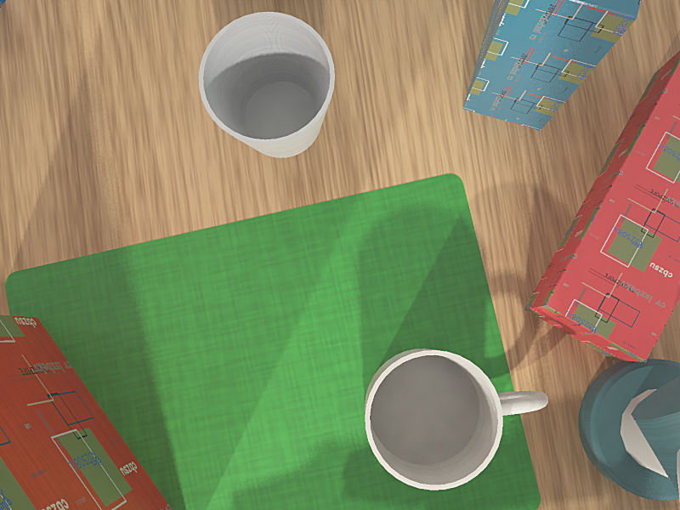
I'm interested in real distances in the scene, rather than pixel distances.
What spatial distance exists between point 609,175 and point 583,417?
0.557 feet

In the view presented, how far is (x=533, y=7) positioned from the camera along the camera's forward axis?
39.2 cm

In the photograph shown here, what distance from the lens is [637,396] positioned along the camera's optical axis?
1.697ft

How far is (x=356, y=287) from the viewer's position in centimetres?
56.6

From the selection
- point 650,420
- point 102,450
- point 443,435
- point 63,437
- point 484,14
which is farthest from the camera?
point 484,14

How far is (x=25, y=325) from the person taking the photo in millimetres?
540

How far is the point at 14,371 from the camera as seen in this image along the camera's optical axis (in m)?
0.471

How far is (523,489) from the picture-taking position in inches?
21.53

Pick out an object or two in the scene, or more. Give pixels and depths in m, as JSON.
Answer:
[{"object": "cup", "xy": [268, 82], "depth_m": 0.580}, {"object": "mug", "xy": [438, 417], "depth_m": 0.550}]

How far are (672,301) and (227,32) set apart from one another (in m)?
0.337

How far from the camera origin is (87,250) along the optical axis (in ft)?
1.888

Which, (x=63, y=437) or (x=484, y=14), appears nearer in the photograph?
(x=63, y=437)

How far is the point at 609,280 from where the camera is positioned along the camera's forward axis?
497 mm

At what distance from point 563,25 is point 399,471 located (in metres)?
0.283

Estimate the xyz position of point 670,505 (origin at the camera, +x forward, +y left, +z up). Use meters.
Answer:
(0.543, -0.235, -0.178)

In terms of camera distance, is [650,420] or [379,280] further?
[379,280]

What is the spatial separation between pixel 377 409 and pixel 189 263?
17.6 centimetres

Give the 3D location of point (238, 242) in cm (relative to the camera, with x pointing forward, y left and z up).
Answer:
(57.2, 7.6, 0.9)
